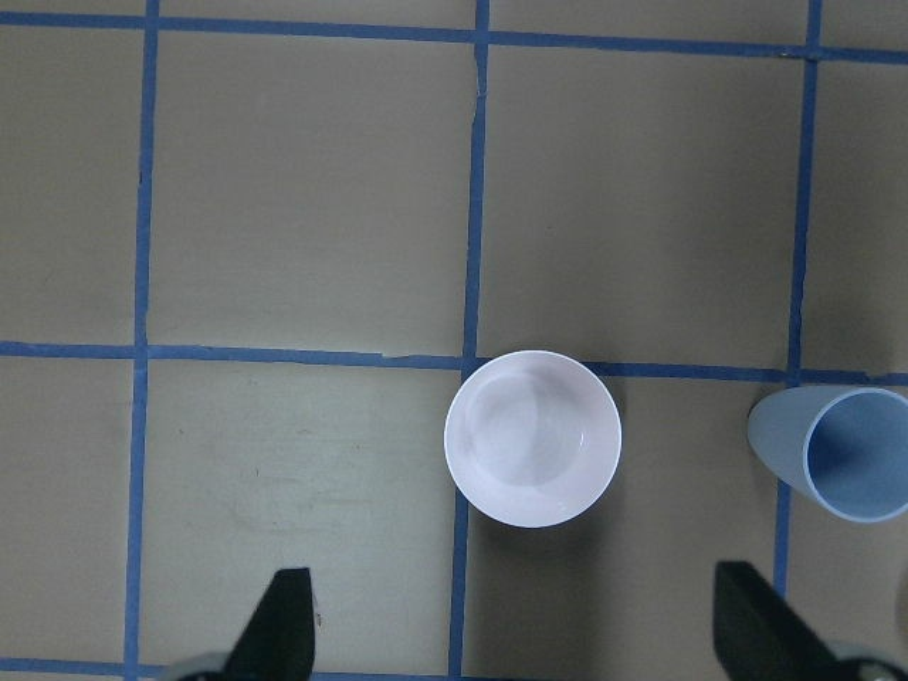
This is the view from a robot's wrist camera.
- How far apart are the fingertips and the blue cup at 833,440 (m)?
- ~0.393 m.
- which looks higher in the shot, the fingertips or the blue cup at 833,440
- The blue cup at 833,440.
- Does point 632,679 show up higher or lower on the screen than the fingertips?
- Lower.
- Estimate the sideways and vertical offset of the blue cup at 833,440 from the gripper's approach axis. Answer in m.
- 0.249 m to the right, 0.045 m down.
